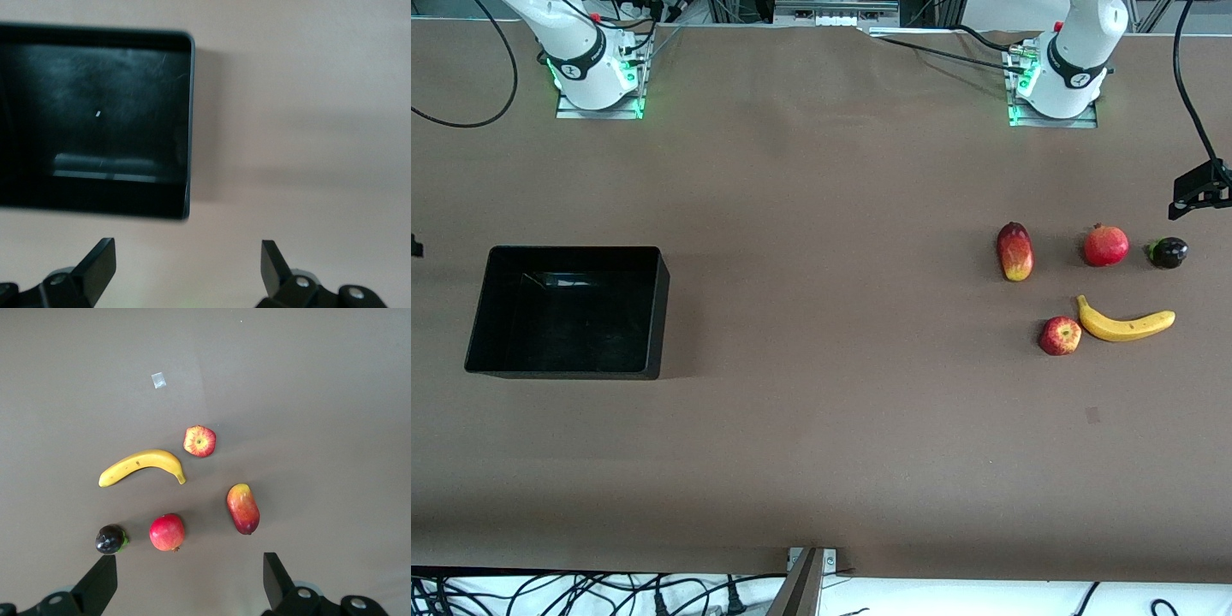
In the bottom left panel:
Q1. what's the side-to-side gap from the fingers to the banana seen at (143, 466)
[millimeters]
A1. About 128 millimeters to the left, I think.

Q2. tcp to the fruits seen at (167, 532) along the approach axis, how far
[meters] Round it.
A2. The fruits seen at (167, 532) is 0.36 meters ahead.

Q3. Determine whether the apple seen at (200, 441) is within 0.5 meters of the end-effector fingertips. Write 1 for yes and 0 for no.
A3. 1

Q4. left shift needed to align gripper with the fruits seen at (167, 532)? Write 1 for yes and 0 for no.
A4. 1

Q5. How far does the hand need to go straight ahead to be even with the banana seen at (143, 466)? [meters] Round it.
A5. 0.37 meters in the pointing direction.

